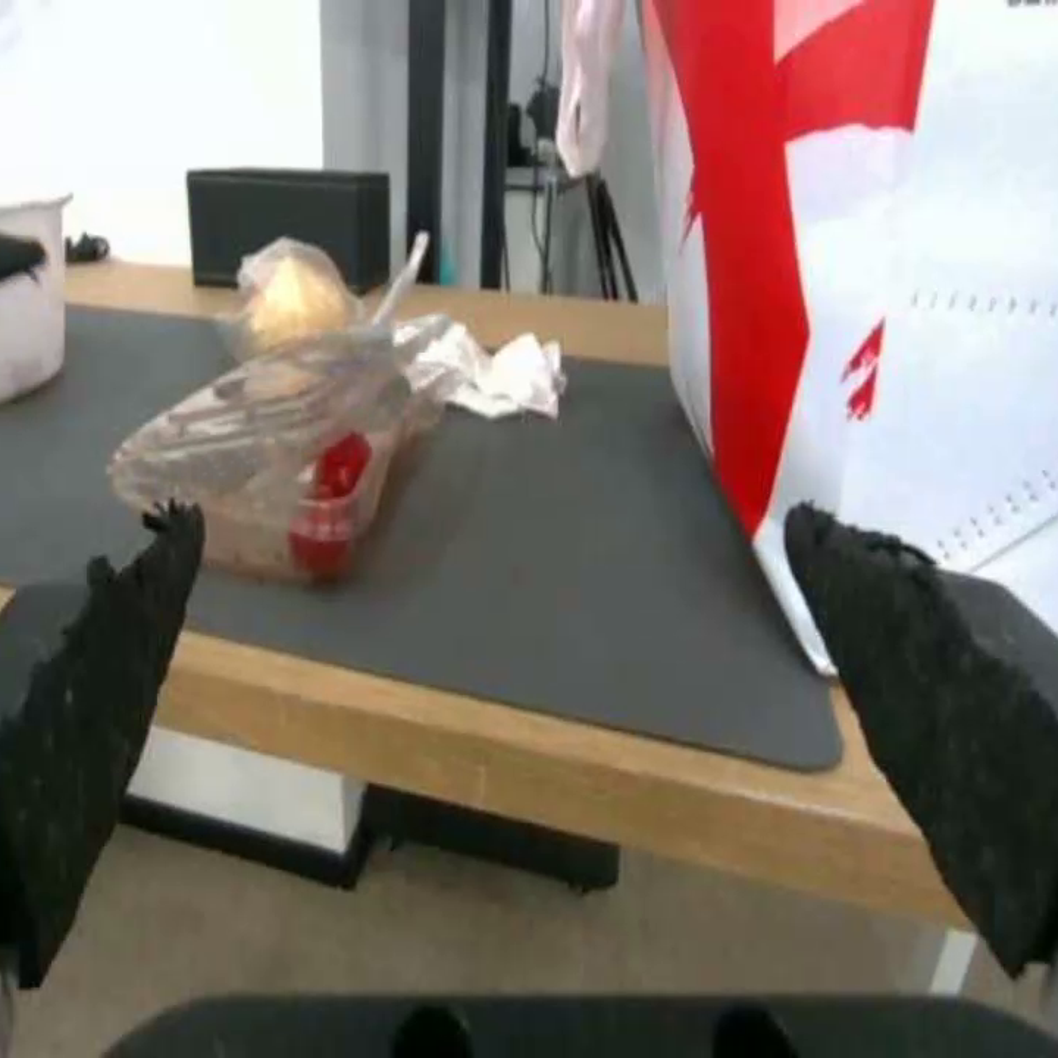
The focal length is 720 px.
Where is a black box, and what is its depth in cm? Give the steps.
Position in the image: (241, 207)
Edges: (191, 227), (388, 232)
Size in the image = sqrt((388 - 191)^2 + (232 - 227)^2) = 197 px
Actual size: about 22.1 cm
Depth = focal length * actual size / size in the image = 720 * 22.1 / 197 = 80.8 cm
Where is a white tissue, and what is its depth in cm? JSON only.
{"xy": [515, 379], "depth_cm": 46.6}
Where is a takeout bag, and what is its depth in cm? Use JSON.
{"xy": [902, 193], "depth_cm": 20.8}
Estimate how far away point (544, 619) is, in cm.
27.7
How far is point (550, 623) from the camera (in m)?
0.273
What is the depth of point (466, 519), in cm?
33.9
